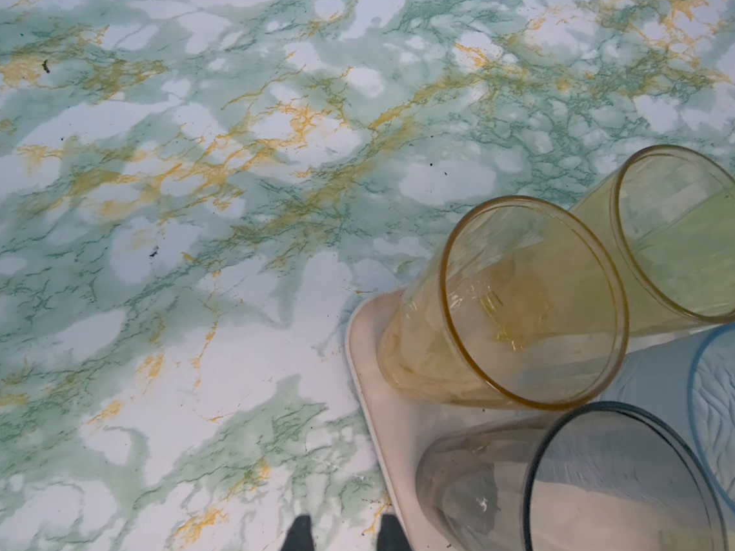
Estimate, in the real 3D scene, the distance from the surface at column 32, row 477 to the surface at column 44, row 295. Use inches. 4.0 inches
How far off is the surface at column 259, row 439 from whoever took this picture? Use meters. 0.266 meters
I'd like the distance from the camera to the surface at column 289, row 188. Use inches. 12.8 inches
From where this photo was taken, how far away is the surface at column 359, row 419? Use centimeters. 28.6 centimeters
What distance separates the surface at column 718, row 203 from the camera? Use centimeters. 23.4 centimeters
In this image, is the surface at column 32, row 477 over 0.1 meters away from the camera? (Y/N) Y
